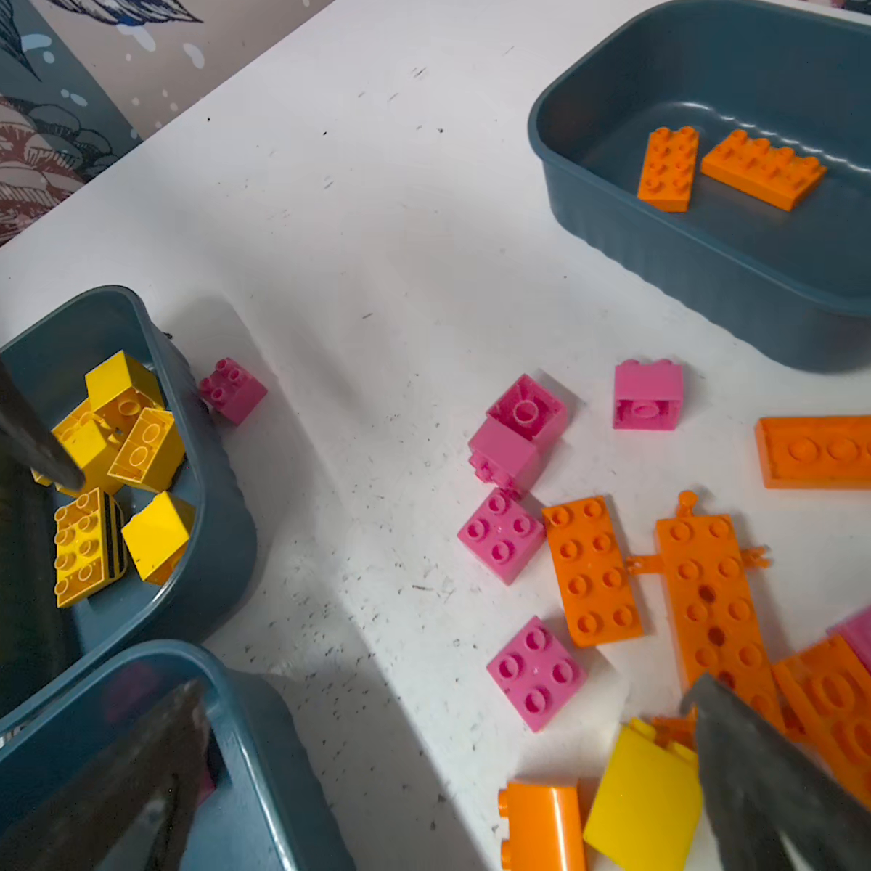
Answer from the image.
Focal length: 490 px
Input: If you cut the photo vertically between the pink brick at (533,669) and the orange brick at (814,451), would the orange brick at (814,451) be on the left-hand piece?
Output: no
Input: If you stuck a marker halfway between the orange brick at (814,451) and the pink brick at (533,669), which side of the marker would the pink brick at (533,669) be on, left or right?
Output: left
